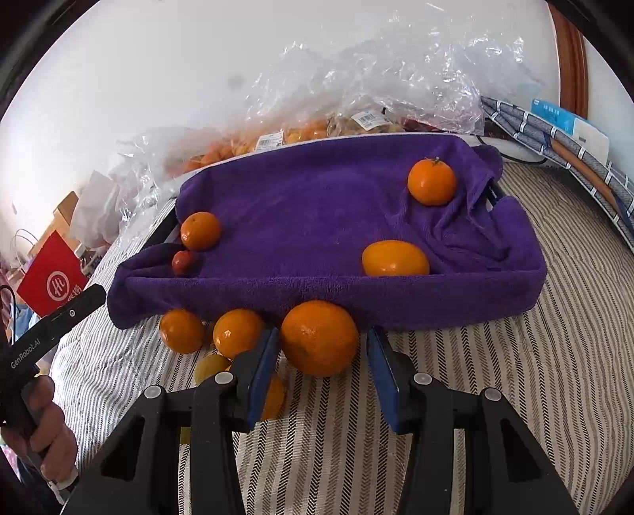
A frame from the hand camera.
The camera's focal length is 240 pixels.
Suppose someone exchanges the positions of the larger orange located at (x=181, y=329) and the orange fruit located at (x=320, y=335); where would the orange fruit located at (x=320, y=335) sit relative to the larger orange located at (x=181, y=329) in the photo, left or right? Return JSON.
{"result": "left"}
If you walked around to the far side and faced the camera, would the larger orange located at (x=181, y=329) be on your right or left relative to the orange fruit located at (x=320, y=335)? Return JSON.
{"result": "right"}
